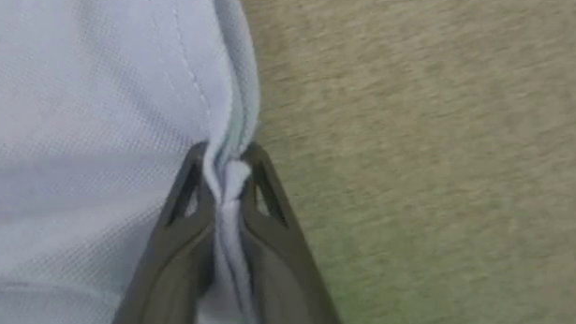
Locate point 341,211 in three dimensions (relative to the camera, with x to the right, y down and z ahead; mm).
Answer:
(12, 11, 114)

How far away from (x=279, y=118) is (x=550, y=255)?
0.232 feet

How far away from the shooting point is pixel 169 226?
0.08 meters

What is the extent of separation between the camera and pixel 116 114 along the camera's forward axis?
102 millimetres

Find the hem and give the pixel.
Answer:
[192, 43]

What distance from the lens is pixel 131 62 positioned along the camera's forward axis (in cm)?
10.3

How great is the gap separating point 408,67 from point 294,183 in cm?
4.0

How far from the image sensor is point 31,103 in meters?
0.10

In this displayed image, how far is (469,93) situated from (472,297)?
4.8 cm

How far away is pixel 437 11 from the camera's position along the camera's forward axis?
0.12m

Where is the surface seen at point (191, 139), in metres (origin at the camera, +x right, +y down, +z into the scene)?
(-0.022, -0.005, 0.103)

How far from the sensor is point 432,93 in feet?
0.38

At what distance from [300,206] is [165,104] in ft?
0.13

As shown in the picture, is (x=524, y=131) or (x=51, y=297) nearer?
(x=51, y=297)

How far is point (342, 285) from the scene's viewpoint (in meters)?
0.12

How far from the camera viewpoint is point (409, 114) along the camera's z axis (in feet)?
0.38
